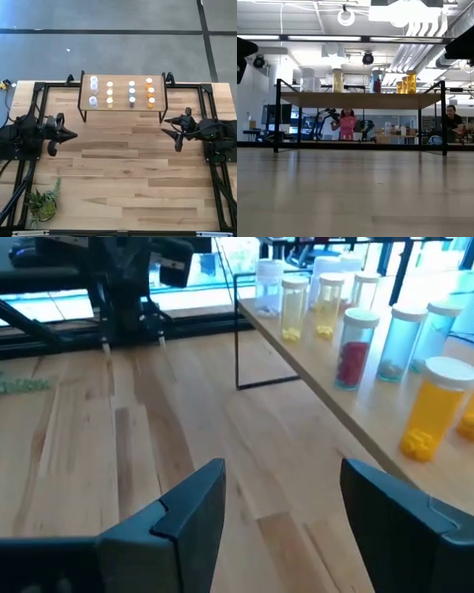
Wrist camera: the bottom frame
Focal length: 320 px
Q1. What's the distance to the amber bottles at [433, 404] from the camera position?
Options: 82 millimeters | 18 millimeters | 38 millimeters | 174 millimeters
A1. 174 millimeters

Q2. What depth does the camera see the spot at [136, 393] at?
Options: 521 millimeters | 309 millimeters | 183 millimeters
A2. 521 millimeters

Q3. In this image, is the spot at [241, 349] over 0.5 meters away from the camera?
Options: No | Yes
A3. Yes

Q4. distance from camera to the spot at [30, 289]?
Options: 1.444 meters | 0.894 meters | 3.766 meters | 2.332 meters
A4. 0.894 meters

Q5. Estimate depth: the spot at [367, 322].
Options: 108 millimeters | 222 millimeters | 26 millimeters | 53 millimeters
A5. 222 millimeters

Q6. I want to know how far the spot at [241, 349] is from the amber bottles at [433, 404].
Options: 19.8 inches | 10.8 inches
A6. 19.8 inches

